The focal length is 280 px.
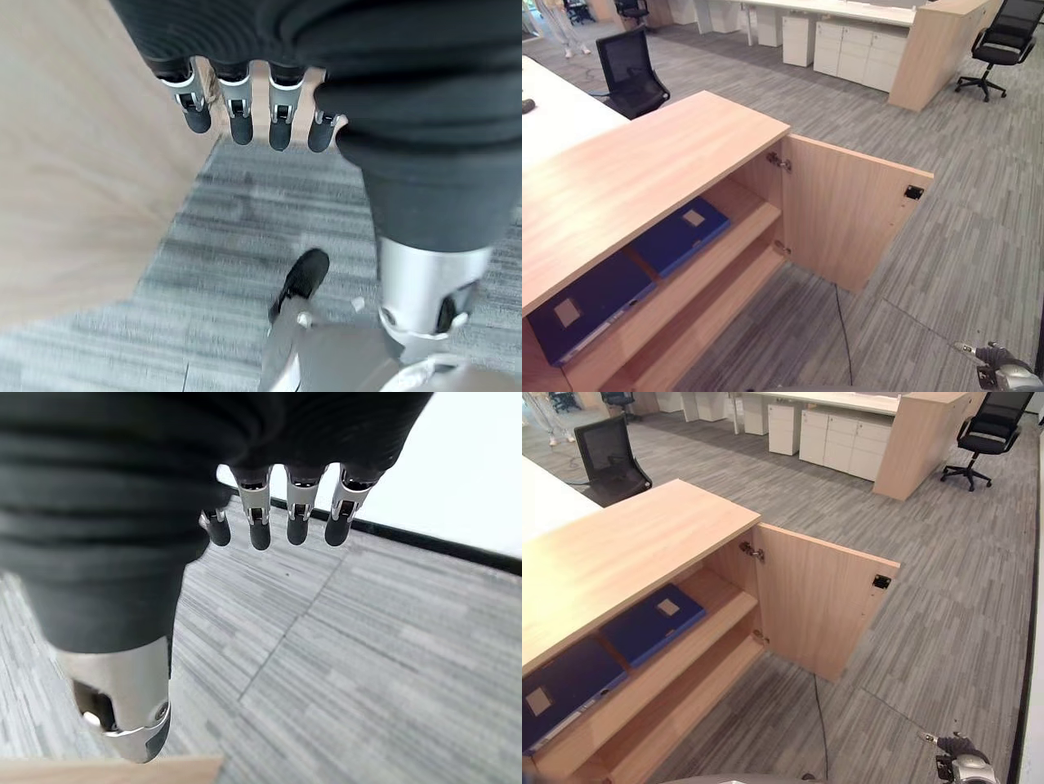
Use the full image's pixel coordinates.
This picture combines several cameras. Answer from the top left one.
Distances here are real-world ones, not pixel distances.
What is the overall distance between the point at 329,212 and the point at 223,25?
55.4 cm

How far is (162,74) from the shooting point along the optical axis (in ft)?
0.360

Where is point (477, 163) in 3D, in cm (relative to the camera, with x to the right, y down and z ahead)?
(3.6, -0.5, 4.8)

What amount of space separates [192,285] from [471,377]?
1.723 feet

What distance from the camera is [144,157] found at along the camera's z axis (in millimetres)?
386

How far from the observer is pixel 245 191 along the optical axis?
615mm

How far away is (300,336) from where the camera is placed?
0.278m

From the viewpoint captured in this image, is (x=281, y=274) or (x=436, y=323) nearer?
(x=436, y=323)

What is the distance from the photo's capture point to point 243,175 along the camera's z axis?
2.042ft

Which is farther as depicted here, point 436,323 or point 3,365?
point 3,365

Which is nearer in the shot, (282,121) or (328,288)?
(282,121)

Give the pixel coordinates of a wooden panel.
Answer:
(55,162)

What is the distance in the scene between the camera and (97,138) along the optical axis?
0.294m

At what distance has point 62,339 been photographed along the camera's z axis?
57.0 cm

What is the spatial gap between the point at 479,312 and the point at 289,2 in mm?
687

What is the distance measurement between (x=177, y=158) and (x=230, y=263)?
0.241 meters

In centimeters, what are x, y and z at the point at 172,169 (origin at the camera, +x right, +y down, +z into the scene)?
(-14.8, -4.4, 47.9)

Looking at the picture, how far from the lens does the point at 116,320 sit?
1.875ft
